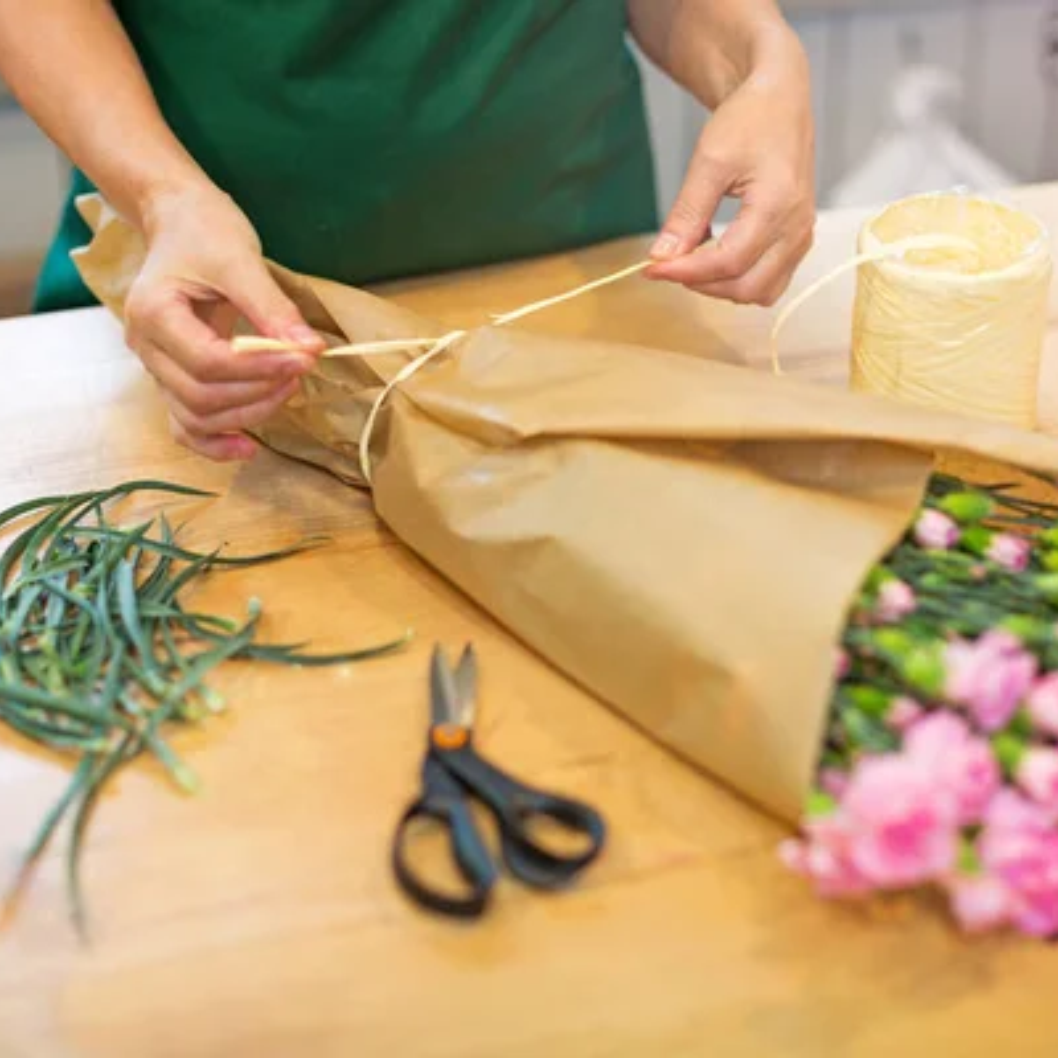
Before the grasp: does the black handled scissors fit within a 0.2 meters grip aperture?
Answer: Yes
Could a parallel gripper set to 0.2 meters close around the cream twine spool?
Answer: Yes
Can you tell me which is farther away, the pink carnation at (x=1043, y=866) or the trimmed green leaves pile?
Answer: The trimmed green leaves pile
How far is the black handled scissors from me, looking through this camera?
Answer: ~1.23 meters
